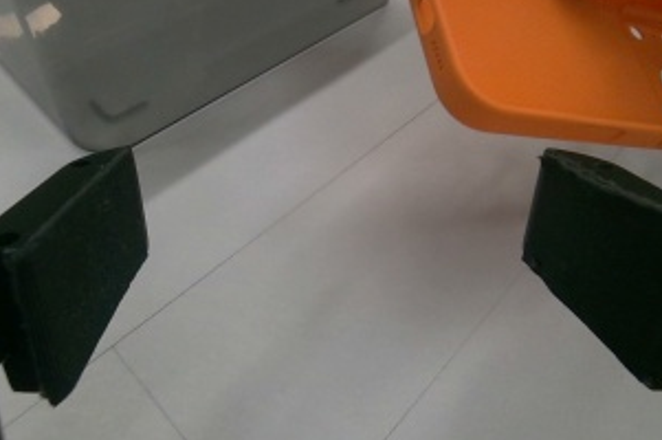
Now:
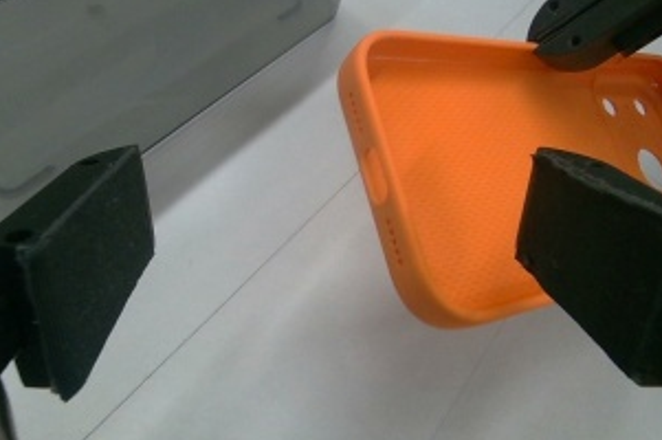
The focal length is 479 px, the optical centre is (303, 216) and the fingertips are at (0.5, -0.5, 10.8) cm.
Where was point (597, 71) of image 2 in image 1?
out of view
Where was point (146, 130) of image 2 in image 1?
[229, 74]
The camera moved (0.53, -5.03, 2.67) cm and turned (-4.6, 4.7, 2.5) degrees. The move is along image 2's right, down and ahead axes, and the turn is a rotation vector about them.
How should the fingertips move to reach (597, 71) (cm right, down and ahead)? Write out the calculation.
Match in image 1: out of view, so can't triangulate
Depth by eye ≈ 17.0 cm
Right of the camera = (x - centre x) * depth / focal length = (597 - 303) * 17.0 / 479 = 10.4 cm
Down from the camera = (y - centre y) * depth / focal length = (71 - 216) * 17.0 / 479 = -5.1 cm
From the fingertips = (right, down, depth) - fingertips = (10.4, -5.1, 17.0) - (0.5, -0.5, 10.8) = (9.9, -4.6, 6.2) cm
Between the fingers? no
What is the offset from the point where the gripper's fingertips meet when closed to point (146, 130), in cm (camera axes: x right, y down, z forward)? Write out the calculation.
Match in image 1: (229, 74)
Lens distortion: small
Corrected for the turn = (229, 74) rotated by (4.6, -4.7, -2.5) degrees = (178, 33)
Parallax in y = 33 - 130 = -97 px
Pixels from centre = 33 - 216 = -183 px
Depth = (focal length * move down - pixels from centre * move ahead) / parallax = (479 * (-5.03) - (-183) * 2.67) / (-97) = (-2409.37 - (-488.61)) / (-97) = -1920.76 / (-97) = 19.8 cm
Right of the camera = (x - centre x) * depth / focal length = (146 - 303) * 19.8 / 479 = -6.5 cm
Down from the camera = (y - centre y) * depth / focal length = (130 - 216) * 19.8 / 479 = -3.6 cm
From the fingertips = (right, down, depth) - fingertips = (-6.5, -3.6, 19.8) - (0.5, -0.5, 10.8) = (-7.0, -3.1, 9.0) cm
Between the fingers? no
